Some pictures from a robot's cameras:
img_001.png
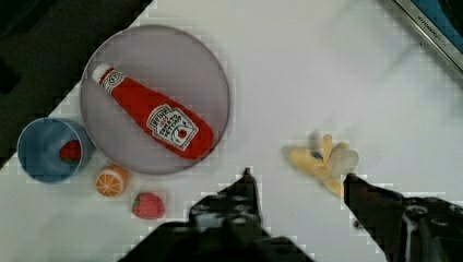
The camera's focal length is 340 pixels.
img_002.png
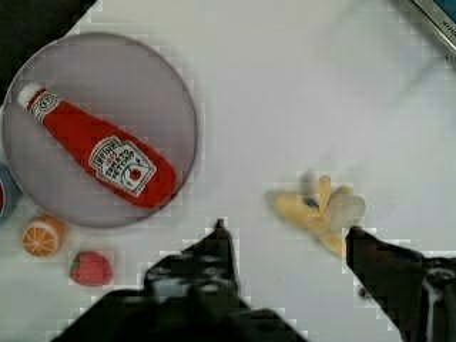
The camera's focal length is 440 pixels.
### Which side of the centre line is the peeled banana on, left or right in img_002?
Right.

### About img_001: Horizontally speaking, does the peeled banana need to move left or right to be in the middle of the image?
Left.

